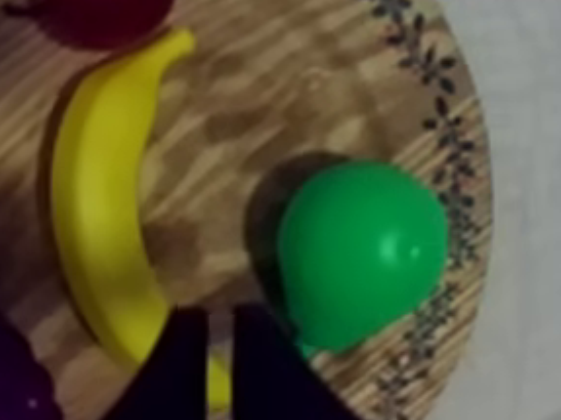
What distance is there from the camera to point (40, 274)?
298mm

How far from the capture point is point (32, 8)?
0.278 meters

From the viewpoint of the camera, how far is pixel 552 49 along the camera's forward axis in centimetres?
37.7

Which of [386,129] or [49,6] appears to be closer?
[49,6]

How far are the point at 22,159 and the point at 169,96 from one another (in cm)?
6.6

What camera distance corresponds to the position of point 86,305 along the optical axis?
0.280 metres

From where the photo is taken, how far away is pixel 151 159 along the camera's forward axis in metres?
0.312

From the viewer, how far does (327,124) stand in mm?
337

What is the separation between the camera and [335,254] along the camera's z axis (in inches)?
11.36

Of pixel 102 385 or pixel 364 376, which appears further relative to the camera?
pixel 364 376

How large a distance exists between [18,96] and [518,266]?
0.834 feet

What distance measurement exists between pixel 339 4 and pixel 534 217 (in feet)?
0.491

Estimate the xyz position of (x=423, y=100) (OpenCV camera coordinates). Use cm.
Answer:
(6.6, -5.0, 34.3)

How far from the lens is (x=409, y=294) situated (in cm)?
29.2

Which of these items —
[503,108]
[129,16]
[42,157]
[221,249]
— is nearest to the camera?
[129,16]

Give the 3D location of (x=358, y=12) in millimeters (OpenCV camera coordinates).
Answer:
(36, -89, 333)

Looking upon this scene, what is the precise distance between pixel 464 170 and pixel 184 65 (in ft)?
0.456

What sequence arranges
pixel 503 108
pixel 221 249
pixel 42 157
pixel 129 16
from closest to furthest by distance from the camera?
pixel 129 16, pixel 42 157, pixel 221 249, pixel 503 108

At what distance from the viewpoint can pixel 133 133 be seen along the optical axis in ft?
0.918

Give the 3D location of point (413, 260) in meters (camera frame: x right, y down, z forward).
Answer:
(0.051, 0.019, 0.286)

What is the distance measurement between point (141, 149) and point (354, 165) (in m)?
0.085

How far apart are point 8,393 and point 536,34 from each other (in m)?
0.304
